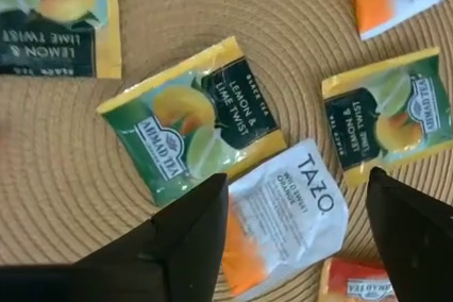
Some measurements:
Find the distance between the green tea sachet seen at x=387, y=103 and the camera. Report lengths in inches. 7.9 inches
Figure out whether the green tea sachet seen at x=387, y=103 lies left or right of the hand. right
